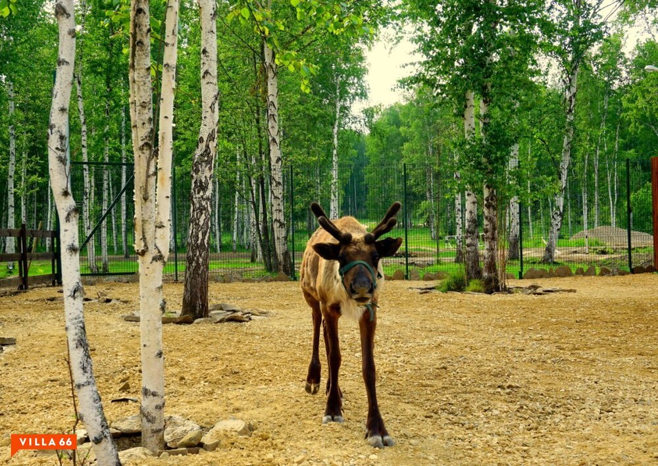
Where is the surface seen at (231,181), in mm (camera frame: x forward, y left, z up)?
(18328, 3227, 1706)

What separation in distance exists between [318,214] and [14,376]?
3977 mm

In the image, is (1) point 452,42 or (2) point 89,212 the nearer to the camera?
(1) point 452,42

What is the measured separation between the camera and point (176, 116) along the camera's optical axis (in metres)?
22.3

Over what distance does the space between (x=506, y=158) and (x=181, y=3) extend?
12547 millimetres

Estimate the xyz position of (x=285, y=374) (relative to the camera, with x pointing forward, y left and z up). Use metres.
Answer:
(6.03, 0.48, -1.54)

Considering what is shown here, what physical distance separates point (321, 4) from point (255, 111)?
1474 cm

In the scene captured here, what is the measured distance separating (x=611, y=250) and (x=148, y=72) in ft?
72.8

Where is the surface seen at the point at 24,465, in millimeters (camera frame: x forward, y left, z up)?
(3465, 1900, -1452)

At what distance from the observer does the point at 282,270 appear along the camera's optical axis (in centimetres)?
1675

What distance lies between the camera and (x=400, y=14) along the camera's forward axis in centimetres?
1502

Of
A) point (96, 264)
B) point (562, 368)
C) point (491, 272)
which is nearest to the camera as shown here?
point (562, 368)

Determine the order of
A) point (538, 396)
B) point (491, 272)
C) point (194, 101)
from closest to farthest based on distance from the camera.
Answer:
point (538, 396)
point (194, 101)
point (491, 272)

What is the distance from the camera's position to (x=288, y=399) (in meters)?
5.12

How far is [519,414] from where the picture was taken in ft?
15.6

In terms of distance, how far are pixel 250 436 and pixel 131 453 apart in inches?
34.2

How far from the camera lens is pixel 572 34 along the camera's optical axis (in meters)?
16.5

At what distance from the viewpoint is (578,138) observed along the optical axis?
23.3m

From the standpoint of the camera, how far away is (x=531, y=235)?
2727 centimetres

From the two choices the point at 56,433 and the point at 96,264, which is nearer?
the point at 56,433

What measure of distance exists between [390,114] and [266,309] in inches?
2155

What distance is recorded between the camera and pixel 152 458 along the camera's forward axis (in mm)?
3553

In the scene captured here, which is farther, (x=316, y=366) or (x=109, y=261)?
(x=109, y=261)
